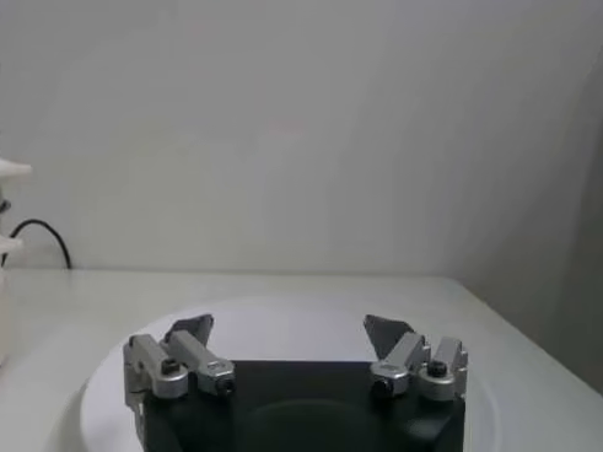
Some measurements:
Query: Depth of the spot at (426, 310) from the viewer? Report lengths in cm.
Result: about 53.9 centimetres
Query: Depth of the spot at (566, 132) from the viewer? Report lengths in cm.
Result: about 63.6 centimetres
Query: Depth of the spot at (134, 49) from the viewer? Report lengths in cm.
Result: about 58.4 centimetres
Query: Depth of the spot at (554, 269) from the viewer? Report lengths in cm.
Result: about 68.3 centimetres
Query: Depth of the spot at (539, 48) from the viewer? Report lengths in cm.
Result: about 60.8 centimetres
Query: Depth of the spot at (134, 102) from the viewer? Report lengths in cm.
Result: about 59.9 centimetres
